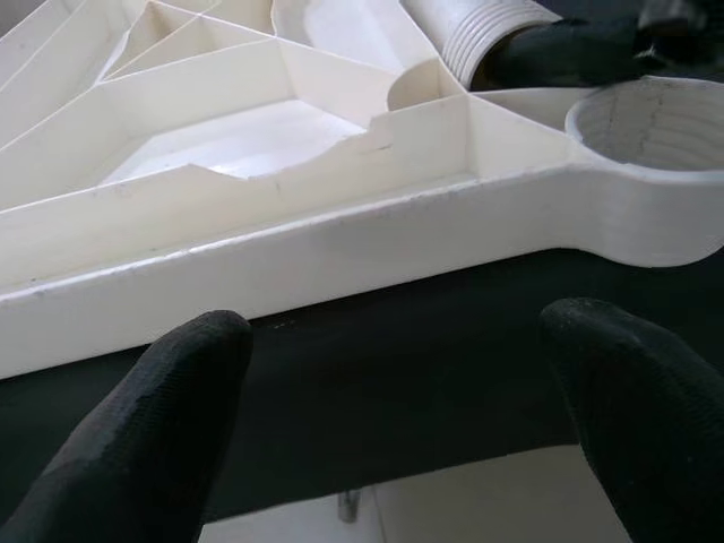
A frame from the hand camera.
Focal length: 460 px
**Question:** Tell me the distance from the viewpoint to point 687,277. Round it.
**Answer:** about 14 cm

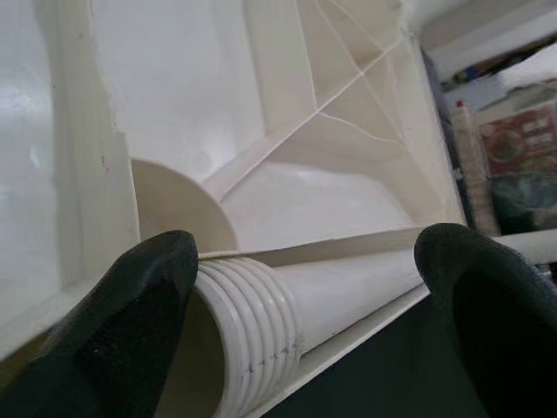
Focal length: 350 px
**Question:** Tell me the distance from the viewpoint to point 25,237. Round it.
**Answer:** about 10 cm

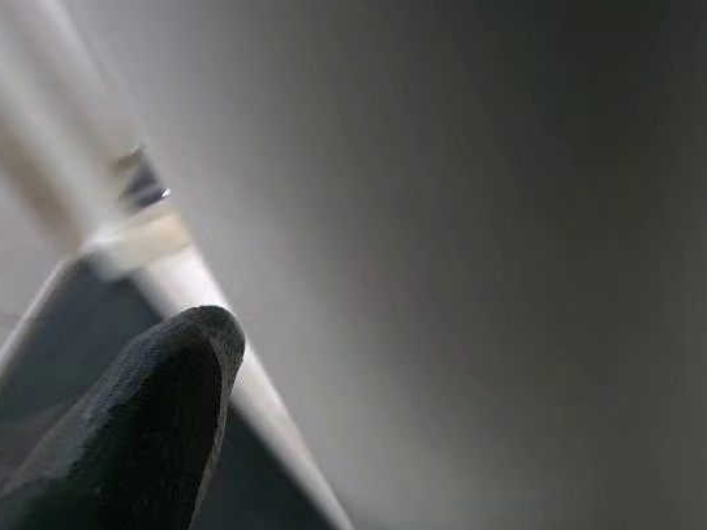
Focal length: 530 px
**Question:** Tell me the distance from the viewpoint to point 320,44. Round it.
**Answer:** about 6 cm

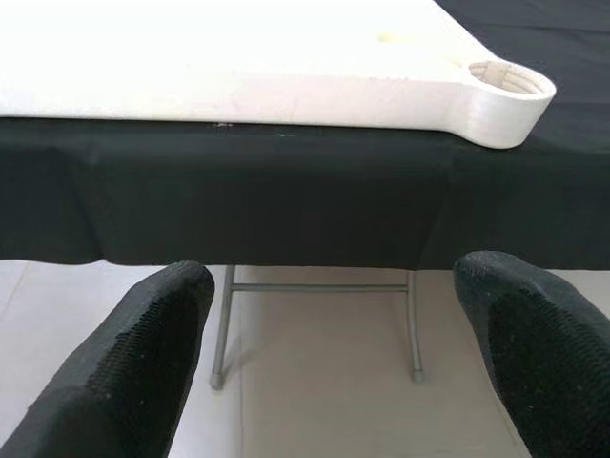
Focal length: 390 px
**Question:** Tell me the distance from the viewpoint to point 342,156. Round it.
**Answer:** about 22 cm

